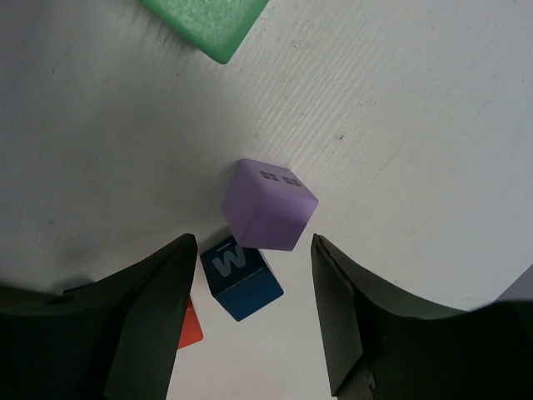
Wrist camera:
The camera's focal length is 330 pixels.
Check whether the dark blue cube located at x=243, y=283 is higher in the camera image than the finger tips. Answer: no
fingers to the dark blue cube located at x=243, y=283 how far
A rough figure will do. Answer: 2 cm
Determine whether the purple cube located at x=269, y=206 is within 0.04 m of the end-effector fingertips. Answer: yes
